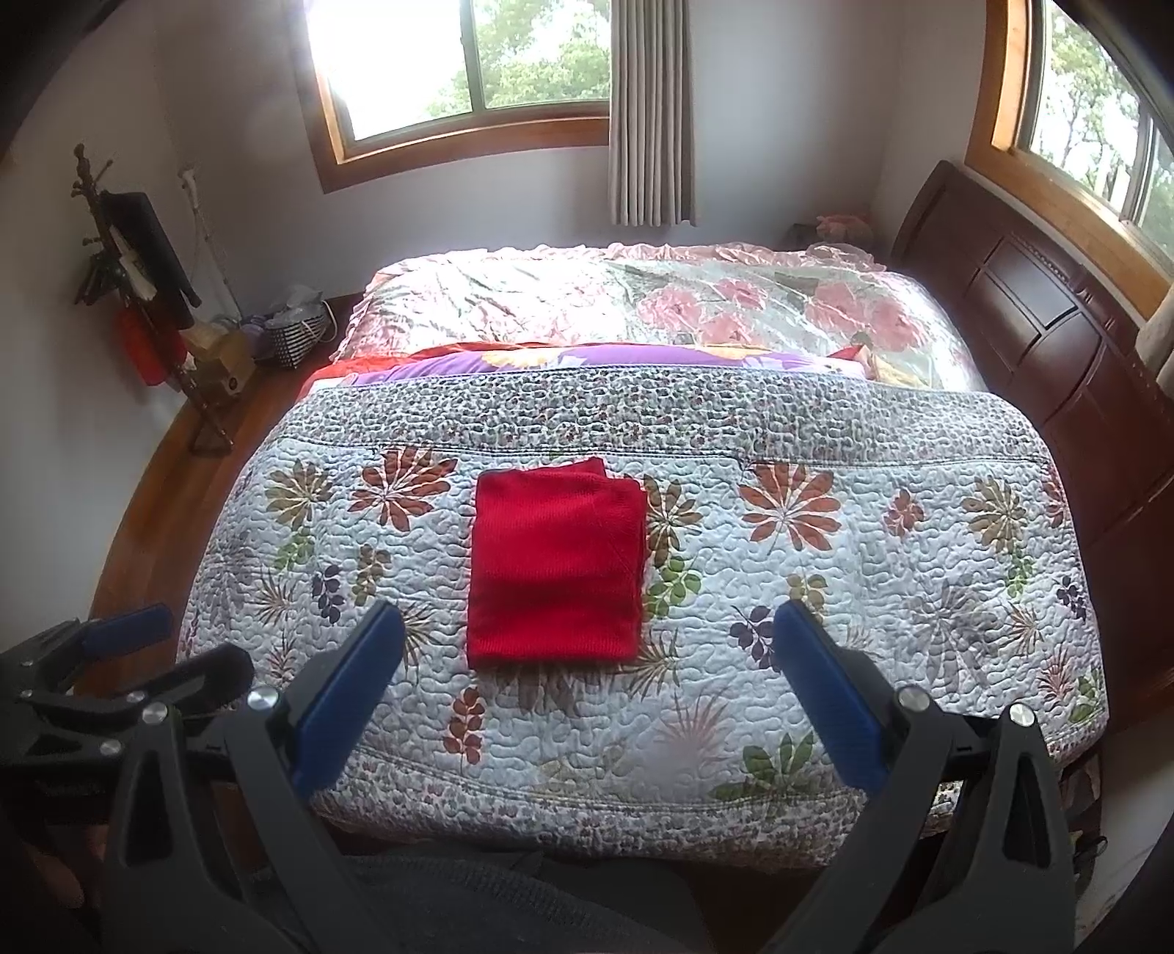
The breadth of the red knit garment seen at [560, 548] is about 224 mm.
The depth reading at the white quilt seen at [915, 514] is 566 mm.
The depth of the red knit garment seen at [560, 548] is 575 mm.
